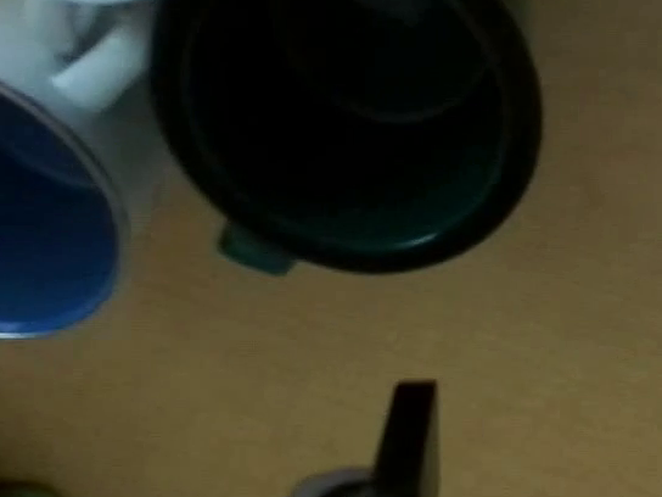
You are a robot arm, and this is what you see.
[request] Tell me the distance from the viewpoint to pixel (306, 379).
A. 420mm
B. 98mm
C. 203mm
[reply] A
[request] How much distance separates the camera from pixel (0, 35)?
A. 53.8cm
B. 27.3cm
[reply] B
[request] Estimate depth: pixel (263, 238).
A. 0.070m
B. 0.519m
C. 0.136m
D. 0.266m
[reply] D
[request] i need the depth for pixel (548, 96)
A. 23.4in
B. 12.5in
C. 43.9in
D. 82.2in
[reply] B
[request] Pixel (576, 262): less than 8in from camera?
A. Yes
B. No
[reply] B
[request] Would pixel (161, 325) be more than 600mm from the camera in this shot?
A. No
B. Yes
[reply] A
